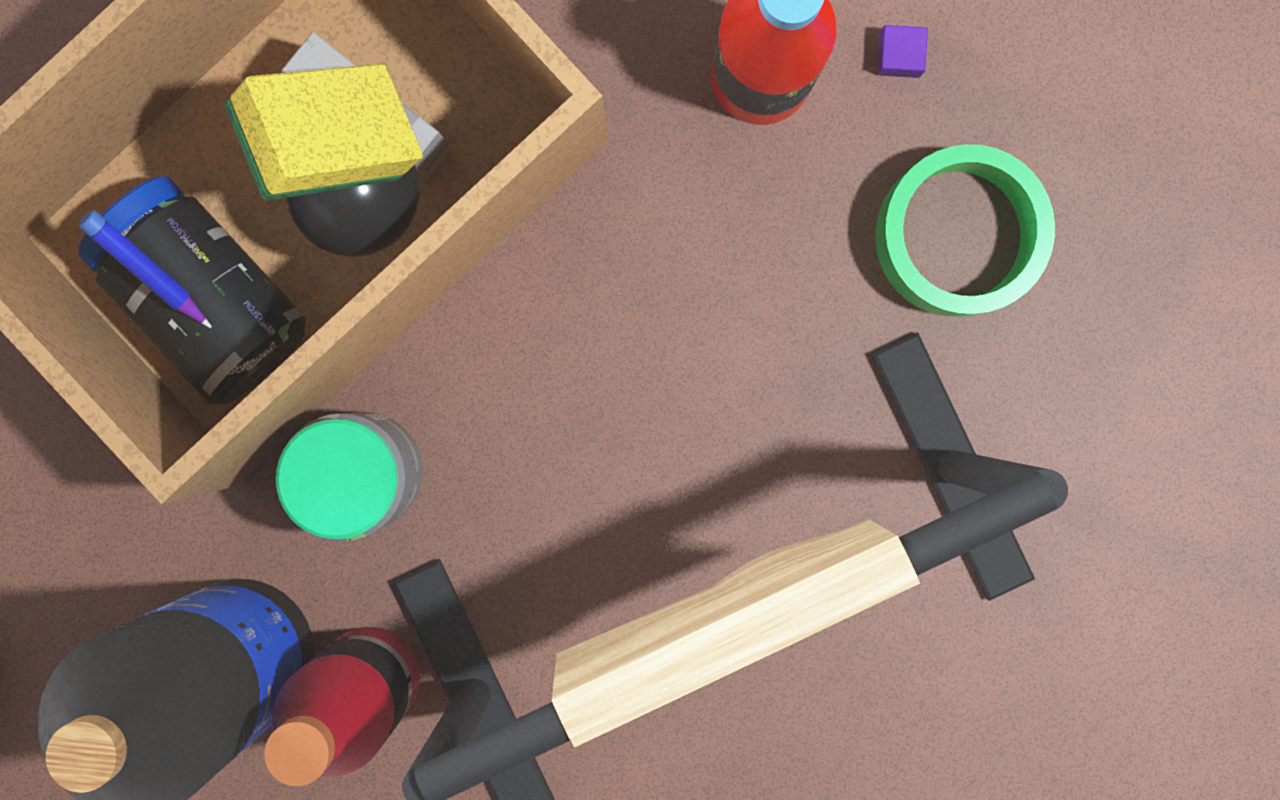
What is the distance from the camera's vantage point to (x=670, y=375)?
1100 mm

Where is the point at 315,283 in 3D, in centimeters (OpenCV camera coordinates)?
(-19.1, -6.9, 109.7)

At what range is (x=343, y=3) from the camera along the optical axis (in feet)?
3.597

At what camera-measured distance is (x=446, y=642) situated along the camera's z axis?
42.90 inches

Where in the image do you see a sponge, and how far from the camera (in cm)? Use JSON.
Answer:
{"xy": [322, 130], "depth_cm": 92.2}

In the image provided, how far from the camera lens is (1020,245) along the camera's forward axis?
1.097 metres

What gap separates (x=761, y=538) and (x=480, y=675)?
183 mm

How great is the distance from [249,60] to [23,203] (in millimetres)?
156

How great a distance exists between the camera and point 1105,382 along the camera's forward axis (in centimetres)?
110.0

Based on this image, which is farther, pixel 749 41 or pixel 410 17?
pixel 410 17

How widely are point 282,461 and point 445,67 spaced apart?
0.262m

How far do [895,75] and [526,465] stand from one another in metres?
0.316

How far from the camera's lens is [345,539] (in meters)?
1.012

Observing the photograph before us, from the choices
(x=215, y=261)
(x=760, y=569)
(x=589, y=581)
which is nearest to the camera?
(x=760, y=569)

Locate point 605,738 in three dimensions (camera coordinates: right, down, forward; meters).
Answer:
(-0.020, 0.200, 1.102)

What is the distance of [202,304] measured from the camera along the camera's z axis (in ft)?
3.361

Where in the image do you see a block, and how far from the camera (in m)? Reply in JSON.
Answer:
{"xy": [902, 51], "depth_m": 1.073}

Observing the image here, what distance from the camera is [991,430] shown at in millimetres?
1100

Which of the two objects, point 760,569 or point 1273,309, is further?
point 1273,309
